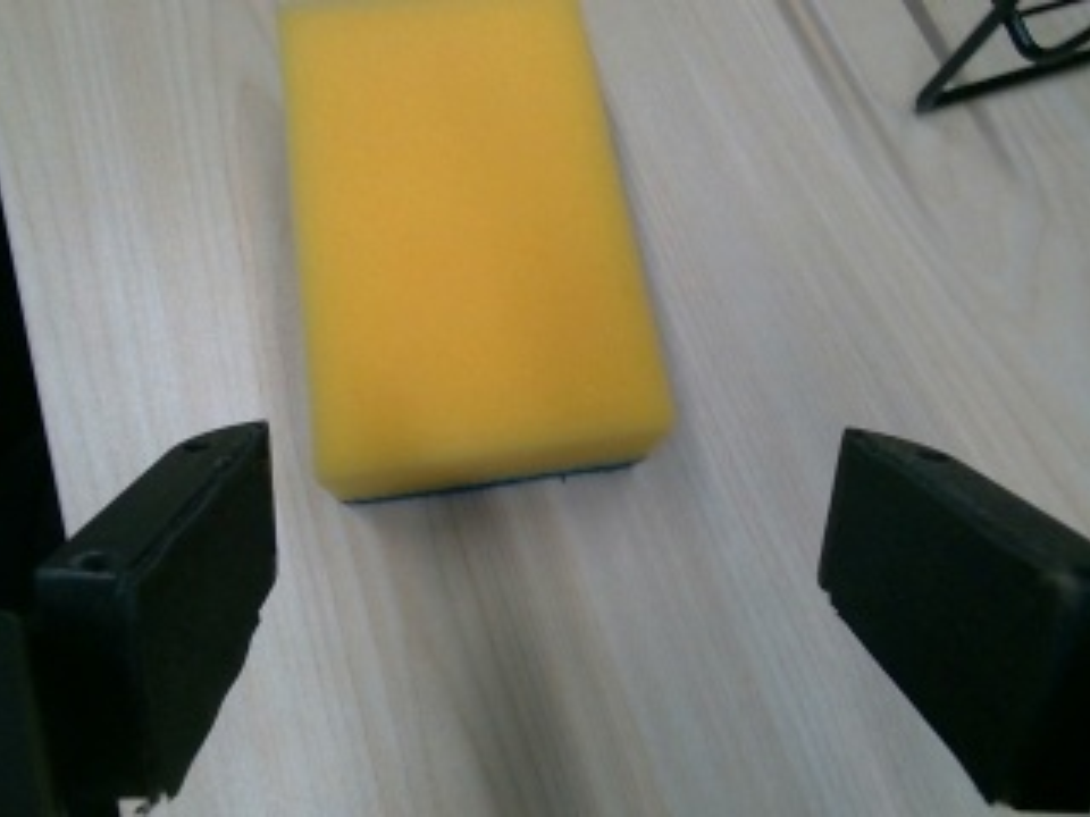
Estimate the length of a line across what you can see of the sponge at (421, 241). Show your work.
Actual size ~ 6.7 cm
Edges: (299, 253), (628, 223)
Apparent size = sqrt((628 - 299)**2 + (253 - 223)**2) = 330 px
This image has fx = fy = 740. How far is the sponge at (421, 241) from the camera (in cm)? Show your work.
Depth = focal length * actual size / apparent size = 740 * 6.7 / 330 = 15.0 cm
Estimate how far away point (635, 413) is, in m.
0.142
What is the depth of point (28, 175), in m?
0.191
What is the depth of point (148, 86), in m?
0.198
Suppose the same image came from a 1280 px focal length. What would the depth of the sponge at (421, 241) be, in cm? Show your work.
Depth = focal length * actual size / apparent size = 1280 * 6.7 / 330 = 26.0 cm
